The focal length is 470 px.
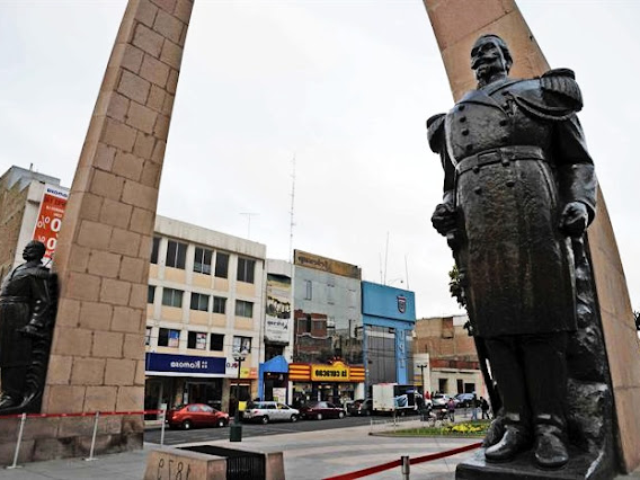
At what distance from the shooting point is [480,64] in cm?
350

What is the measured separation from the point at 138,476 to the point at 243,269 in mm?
26906

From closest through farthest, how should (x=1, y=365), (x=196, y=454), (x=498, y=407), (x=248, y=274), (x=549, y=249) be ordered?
(x=549, y=249) → (x=498, y=407) → (x=196, y=454) → (x=1, y=365) → (x=248, y=274)

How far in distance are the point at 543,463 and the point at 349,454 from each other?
9.42m

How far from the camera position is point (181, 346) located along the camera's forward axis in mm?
28386

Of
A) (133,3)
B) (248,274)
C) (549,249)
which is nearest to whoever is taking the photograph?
(549,249)

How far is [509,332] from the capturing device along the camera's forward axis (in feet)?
9.25

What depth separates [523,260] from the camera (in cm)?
282

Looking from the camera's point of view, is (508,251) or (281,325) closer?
(508,251)

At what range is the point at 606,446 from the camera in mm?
2913

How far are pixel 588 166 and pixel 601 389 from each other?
4.85ft

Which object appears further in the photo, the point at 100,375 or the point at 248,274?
the point at 248,274

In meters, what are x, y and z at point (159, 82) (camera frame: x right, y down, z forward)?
(-3.43, -3.36, 10.15)

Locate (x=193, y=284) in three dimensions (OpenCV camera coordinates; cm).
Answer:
(-801, 282, 2999)

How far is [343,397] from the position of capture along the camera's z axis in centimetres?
3774

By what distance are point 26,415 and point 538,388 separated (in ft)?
25.6

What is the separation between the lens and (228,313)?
31309 millimetres

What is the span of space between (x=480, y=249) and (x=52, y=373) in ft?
25.5

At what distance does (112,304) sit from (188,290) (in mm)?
21171

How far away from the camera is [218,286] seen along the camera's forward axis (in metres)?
31.3

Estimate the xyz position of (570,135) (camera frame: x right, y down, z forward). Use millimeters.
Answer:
(1687, -701, 3176)

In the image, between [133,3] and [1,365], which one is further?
[133,3]

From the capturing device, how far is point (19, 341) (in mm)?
7812
